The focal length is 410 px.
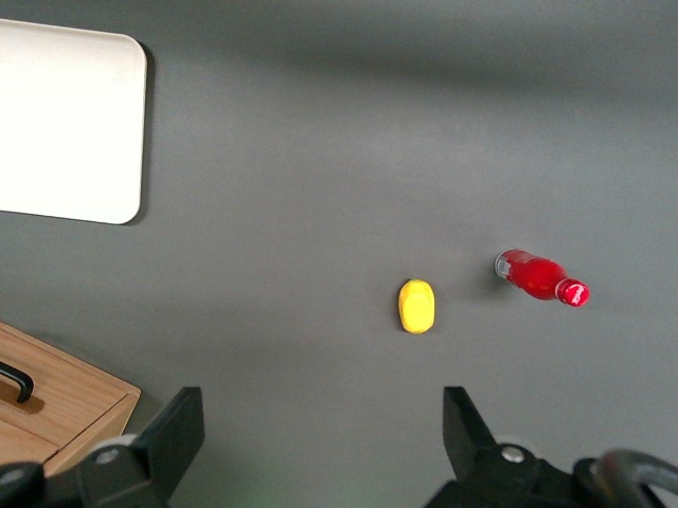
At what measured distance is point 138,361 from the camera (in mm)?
636

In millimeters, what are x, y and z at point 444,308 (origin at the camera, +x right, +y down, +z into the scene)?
(153, 83, 622)

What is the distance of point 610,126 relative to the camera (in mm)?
581

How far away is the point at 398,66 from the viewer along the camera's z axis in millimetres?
570

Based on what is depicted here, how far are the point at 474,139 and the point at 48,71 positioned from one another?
0.61 metres

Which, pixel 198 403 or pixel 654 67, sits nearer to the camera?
pixel 198 403

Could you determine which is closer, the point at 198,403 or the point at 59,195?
the point at 198,403

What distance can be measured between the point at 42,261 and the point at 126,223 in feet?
0.48

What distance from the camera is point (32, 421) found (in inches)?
19.36

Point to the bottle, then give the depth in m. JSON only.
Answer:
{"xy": [540, 277], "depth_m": 0.484}

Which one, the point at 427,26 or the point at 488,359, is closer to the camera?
the point at 427,26

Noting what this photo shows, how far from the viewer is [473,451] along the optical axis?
10.4cm

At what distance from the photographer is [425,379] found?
638mm

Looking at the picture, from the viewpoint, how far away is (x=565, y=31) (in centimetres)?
56.3

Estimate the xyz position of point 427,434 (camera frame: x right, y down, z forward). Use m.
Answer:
(0.134, 0.289, 0.652)

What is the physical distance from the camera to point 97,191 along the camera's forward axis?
1.955ft

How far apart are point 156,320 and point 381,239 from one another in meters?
0.37

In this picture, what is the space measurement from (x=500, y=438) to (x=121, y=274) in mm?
649
